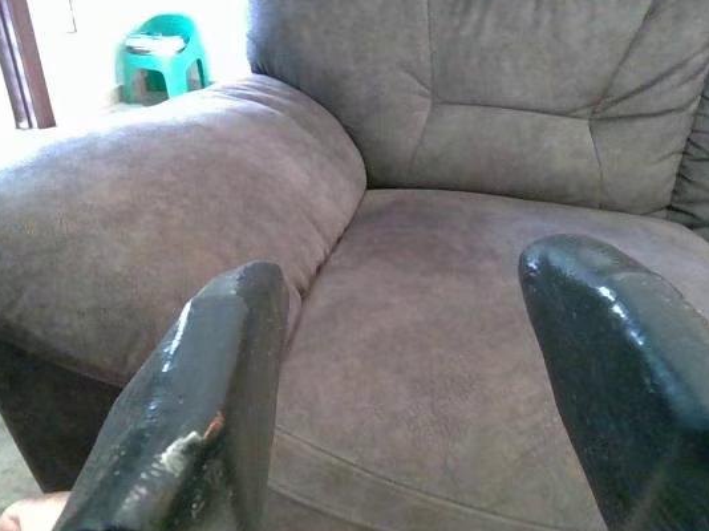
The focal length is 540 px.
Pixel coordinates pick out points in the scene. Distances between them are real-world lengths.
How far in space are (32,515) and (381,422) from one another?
28.4 centimetres

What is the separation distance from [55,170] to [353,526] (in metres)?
0.35

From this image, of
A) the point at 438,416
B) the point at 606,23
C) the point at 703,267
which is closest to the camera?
the point at 438,416

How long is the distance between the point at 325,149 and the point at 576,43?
379 mm

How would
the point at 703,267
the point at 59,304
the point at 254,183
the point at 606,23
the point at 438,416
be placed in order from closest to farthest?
the point at 59,304 → the point at 438,416 → the point at 254,183 → the point at 703,267 → the point at 606,23

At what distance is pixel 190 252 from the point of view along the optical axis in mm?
370

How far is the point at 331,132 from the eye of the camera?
0.74 meters

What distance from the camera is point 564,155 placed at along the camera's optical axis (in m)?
0.76

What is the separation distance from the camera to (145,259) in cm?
35.0

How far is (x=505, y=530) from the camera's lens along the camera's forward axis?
38.3cm

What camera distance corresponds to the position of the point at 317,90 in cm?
77.6

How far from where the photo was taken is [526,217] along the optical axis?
688 mm

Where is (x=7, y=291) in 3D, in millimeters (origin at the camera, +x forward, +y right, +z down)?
(331, -223, 17)

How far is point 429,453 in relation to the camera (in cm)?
39.2

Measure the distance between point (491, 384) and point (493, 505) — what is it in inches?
3.48

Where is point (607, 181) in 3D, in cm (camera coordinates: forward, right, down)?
(76.5, 35.4, -11.8)

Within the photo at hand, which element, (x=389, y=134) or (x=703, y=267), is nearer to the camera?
(x=703, y=267)

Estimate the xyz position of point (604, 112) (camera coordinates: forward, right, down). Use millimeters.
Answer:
(758, 347, -213)

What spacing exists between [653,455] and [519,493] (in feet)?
1.18

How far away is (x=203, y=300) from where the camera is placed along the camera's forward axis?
0.07 meters

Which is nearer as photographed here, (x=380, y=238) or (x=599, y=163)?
(x=380, y=238)

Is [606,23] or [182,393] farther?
[606,23]

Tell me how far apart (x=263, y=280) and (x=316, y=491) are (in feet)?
1.15
